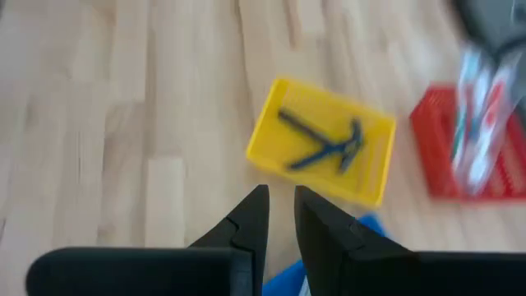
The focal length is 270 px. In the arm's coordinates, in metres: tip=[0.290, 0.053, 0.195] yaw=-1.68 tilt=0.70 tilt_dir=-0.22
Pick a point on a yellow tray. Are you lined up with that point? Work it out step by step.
Yellow tray: at (280, 145)
Where the gripper would land if it went straight down: (253, 225)
Gap right in the image ≈ 0.033 m
Gap up in the image ≈ 0.097 m
Image right, in the arm's axes = (cos(yaw), sin(yaw)) = (cos(-1.68), sin(-1.68)) = (-0.109, -0.994)
Image up, in the arm's axes = (-sin(yaw), cos(yaw)) = (0.994, -0.109)
Move = gap right × image right + gap up × image up = 0.033 × (-0.109, -0.994) + 0.097 × (0.994, -0.109) = (0.093, -0.043) m
New position = tip + move = (0.290, 0.053) + (0.093, -0.043) = (0.383, 0.010) m
Length of the move = √(0.093² + (-0.043)²) = 0.102 m
Lined up (within 0.02 m)? 0.102 ≥ 0.02, so no
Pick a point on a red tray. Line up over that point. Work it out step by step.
Red tray: at (433, 112)
Where the gripper would land if it went straight down: (253, 225)
Gap right in the image ≈ 0.223 m
Gap up in the image ≈ 0.137 m
Image right, in the arm's axes = (cos(yaw), sin(yaw)) = (cos(-1.68), sin(-1.68)) = (-0.109, -0.994)
Image up, in the arm's axes = (-sin(yaw), cos(yaw)) = (0.994, -0.109)
Move = gap right × image right + gap up × image up = 0.223 × (-0.109, -0.994) + 0.137 × (0.994, -0.109) = (0.112, -0.237) m
New position = tip + move = (0.290, 0.053) + (0.112, -0.237) = (0.402, -0.184) m
Length of the move = √(0.112² + (-0.237)²) = 0.262 m
Lined up already (within 0.02 m)? 0.262 ≥ 0.02, so no
